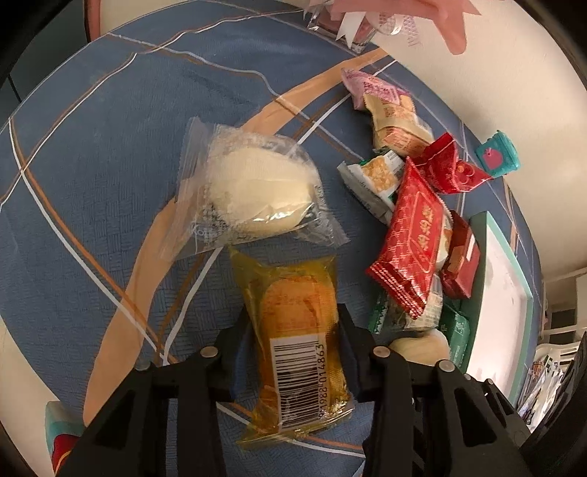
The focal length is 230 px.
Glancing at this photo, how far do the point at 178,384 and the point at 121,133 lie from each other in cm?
17.6

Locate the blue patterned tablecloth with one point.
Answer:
(92, 154)

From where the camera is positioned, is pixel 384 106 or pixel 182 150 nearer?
pixel 182 150

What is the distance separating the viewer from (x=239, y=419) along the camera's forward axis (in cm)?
10.6

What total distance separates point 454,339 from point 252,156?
0.648ft

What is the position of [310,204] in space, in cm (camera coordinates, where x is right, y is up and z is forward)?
(0.9, 2.4, 11.4)

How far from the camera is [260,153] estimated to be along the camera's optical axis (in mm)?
104

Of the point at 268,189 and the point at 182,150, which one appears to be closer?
the point at 268,189

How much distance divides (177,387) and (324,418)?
0.216 feet

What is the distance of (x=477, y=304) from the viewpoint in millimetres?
159

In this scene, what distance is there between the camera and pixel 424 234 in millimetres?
139

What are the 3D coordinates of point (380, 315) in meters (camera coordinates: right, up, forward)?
(0.062, -0.044, 0.145)

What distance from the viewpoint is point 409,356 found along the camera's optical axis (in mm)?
128

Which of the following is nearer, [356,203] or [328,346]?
[328,346]

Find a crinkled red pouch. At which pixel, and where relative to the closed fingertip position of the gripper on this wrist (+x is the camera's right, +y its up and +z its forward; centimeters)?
[450,168], offset (13.9, 10.8, 2.1)

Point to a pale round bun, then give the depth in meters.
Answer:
(253, 190), 0.101 meters

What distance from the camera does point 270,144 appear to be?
109mm

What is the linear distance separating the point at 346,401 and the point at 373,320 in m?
0.069

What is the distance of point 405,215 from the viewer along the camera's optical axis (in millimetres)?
132

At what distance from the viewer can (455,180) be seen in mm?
161
